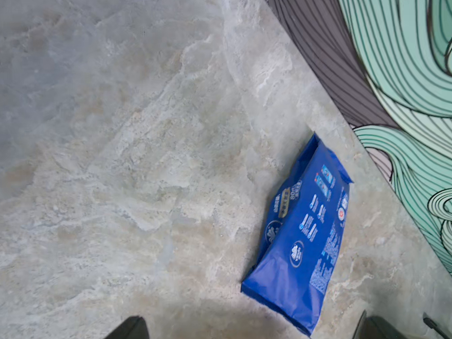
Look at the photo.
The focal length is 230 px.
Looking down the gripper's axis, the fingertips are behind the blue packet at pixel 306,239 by 15.4 cm.
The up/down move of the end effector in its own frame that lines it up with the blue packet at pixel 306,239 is 7.0 cm down.
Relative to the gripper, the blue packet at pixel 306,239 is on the right.
